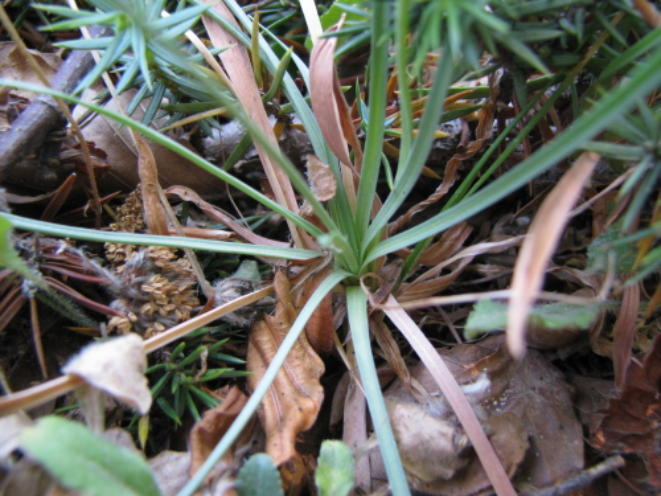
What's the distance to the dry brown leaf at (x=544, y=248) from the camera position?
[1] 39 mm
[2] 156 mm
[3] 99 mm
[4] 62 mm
3
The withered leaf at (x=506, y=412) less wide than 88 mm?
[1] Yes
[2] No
1
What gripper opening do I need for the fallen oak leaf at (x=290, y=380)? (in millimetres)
18 mm
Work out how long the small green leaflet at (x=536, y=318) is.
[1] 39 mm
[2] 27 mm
2
